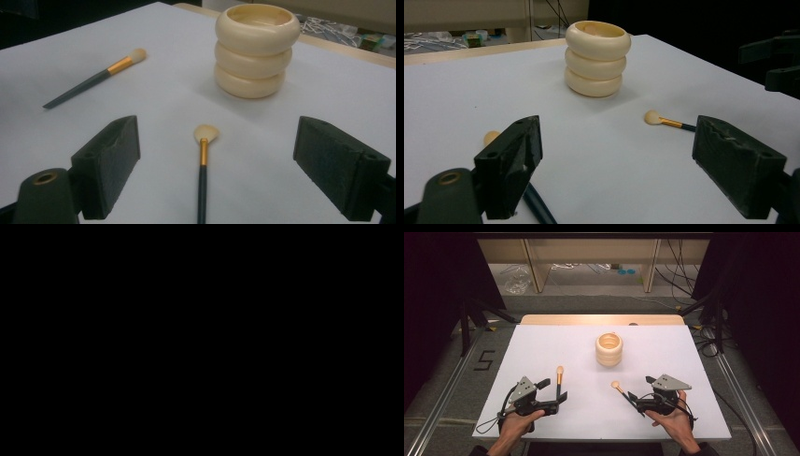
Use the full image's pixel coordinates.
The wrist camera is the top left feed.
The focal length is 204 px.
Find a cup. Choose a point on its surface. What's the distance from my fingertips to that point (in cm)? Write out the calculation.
Where the fingertips would meet: at (213, 123), depth ~ 11.2 cm
Cup: at (256, 48), depth ~ 22.9 cm
Ahead = object depth - fingertip depth = 22.9 - 11.2 = 11.7 cm
Right of the fingertips ~ 5.7 cm
Down from the fingertips ~ -7.8 cm
Total distance = sqrt(ahead**2 + right**2 + down**2) = sqrt(11.7**2 + 5.7**2 + (-7.8)**2) = 15.2 cm
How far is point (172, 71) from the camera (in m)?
0.340
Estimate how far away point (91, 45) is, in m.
0.416
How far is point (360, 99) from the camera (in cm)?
28.2
